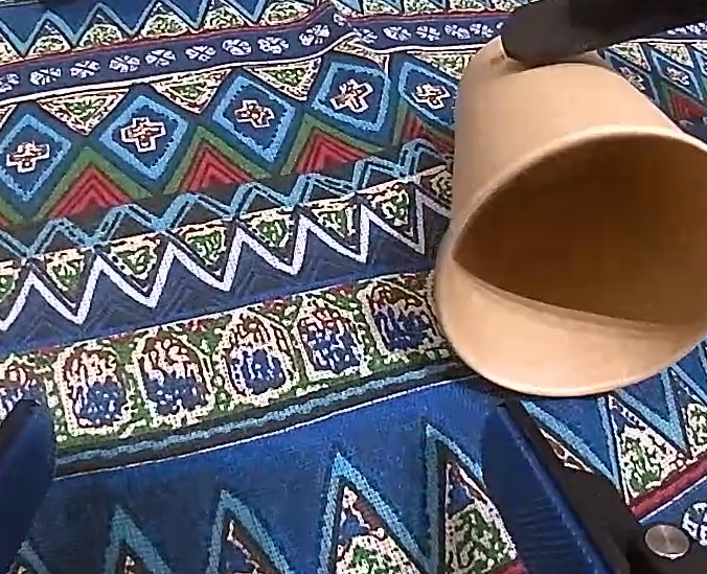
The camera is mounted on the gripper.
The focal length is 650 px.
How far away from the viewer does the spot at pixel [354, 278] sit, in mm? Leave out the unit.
169
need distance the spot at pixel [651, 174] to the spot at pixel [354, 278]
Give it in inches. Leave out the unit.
3.2
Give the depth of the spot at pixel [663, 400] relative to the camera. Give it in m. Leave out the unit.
0.160
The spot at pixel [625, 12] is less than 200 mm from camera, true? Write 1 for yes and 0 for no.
1
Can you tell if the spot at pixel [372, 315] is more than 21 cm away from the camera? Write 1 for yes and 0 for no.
0
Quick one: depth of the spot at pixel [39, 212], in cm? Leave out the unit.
16.5
